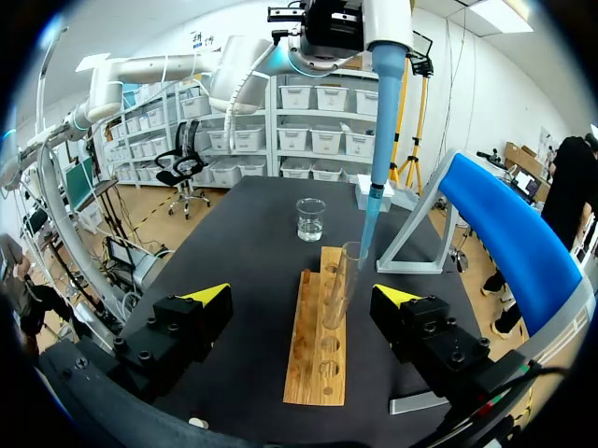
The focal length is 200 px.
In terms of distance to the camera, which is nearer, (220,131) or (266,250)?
(266,250)

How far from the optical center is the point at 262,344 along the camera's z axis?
254mm

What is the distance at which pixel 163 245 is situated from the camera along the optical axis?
1.454 meters

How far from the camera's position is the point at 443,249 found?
333 mm

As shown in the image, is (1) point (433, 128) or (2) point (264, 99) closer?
(2) point (264, 99)

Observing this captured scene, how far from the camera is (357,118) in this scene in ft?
5.146

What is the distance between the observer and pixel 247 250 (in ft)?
1.412

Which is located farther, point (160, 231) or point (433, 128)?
point (433, 128)

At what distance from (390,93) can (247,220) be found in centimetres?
49.4

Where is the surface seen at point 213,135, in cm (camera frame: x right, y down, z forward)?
(-96.3, -89.0, 183.7)

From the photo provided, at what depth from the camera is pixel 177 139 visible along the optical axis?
5.781 feet

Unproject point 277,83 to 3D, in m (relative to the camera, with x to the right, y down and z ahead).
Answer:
(-0.241, -1.257, 1.516)

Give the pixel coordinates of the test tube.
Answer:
[338, 285]

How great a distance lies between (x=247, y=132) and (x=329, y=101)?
2.709ft

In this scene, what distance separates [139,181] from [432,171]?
174.57 inches

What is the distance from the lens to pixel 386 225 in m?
0.517

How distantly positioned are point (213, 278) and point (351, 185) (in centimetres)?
57.4

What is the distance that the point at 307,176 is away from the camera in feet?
6.643
